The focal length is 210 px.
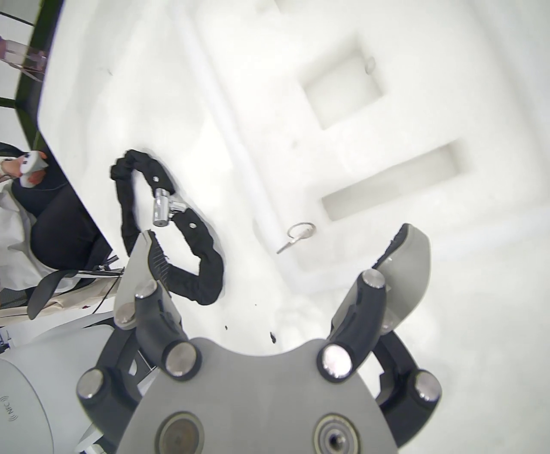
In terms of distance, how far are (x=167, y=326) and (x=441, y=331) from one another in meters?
0.227

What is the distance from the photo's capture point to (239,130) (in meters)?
0.179

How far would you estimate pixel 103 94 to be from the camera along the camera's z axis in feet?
1.028

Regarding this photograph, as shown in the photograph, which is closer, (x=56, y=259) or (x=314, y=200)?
(x=314, y=200)

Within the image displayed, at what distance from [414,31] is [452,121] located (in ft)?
0.208

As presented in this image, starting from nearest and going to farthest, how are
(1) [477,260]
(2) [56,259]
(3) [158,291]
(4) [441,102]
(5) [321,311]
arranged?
(3) [158,291] < (4) [441,102] < (1) [477,260] < (5) [321,311] < (2) [56,259]

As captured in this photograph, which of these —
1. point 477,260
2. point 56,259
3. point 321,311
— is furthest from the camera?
point 56,259

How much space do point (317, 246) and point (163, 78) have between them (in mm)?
280

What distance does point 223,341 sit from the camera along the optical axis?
0.987 ft

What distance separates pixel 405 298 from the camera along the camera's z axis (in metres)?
0.078

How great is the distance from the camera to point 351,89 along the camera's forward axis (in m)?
0.142

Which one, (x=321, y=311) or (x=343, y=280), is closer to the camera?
(x=343, y=280)

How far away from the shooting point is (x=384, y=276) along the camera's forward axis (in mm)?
80

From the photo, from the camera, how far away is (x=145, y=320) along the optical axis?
0.072 metres

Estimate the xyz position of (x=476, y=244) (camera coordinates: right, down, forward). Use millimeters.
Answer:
(136, 15, 121)

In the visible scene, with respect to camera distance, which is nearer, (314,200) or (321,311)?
(314,200)

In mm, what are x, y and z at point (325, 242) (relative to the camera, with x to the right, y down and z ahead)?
(48, 17, 166)

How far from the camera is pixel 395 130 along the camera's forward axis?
135 mm

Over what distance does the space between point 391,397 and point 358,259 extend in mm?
101

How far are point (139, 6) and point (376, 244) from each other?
0.407 m

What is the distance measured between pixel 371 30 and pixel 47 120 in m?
0.641

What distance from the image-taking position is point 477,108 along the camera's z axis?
11.1 cm

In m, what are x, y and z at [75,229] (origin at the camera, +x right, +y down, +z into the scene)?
(-0.533, 0.023, 0.559)
